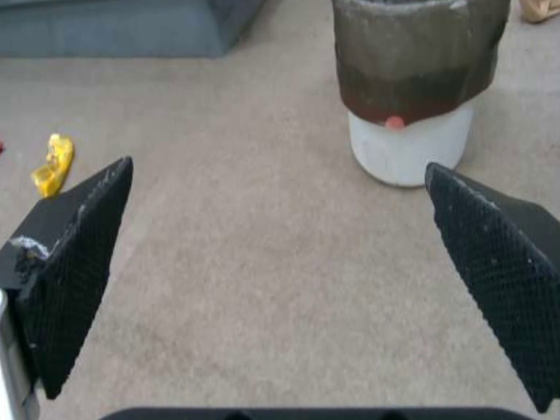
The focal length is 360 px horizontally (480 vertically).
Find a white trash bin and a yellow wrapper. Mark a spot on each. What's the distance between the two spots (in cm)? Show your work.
White trash bin: at (417, 46), depth ~ 46.7 cm
Yellow wrapper: at (53, 164), depth ~ 87.4 cm
Difference in the image plane ~ 69.1 cm
Depth difference = 87.4 - 46.7 = 40.7 cm
Straight-line distance = sqrt(difference in the image plane**2 + depth difference**2) = sqrt(69.1**2 + 40.7**2) = 80.2 cm
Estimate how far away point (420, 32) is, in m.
0.46
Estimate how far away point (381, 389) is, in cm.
43.0
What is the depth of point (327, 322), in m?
0.50
